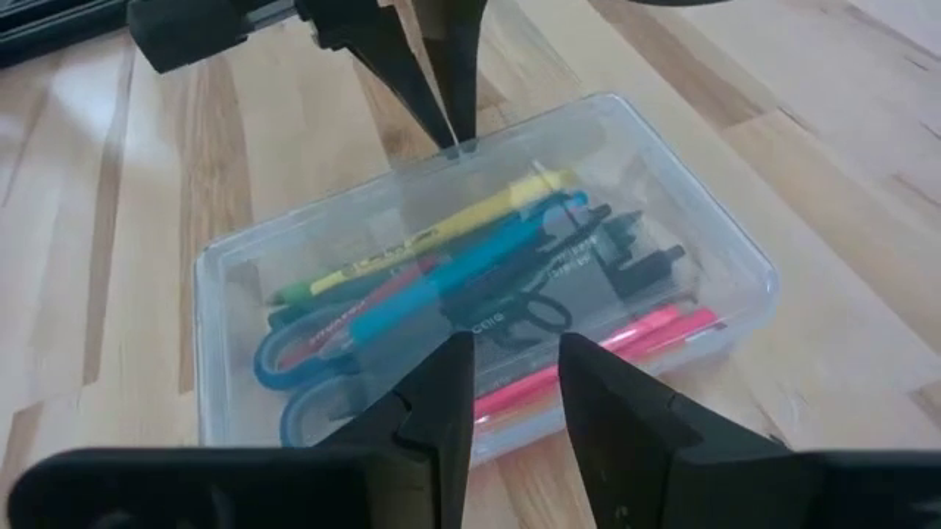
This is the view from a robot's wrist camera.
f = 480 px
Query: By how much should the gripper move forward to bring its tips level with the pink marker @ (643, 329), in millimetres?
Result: 82
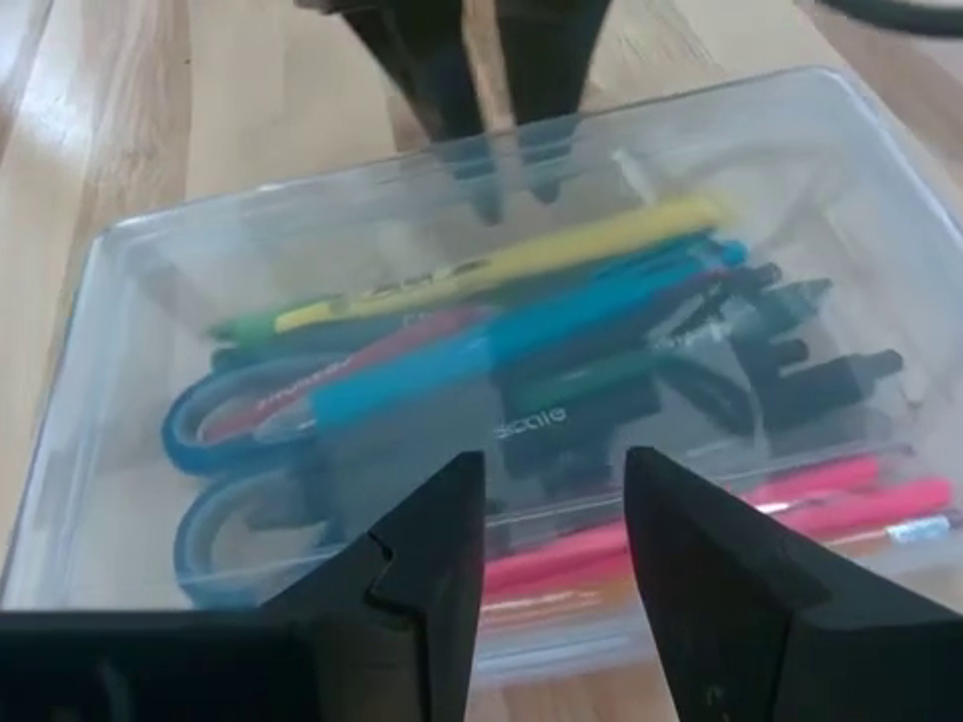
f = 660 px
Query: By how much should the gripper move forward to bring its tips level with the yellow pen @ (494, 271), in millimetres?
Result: 98
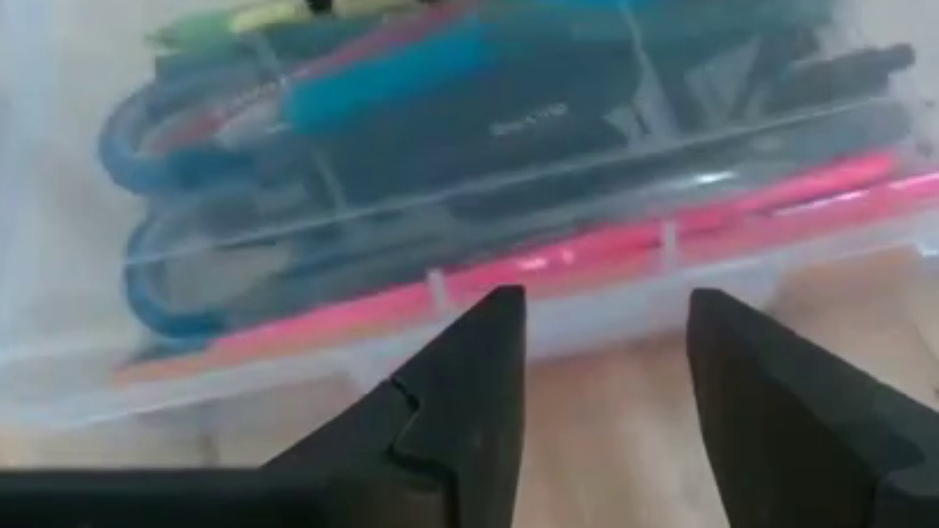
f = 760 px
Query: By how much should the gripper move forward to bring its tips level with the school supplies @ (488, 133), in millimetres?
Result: 69
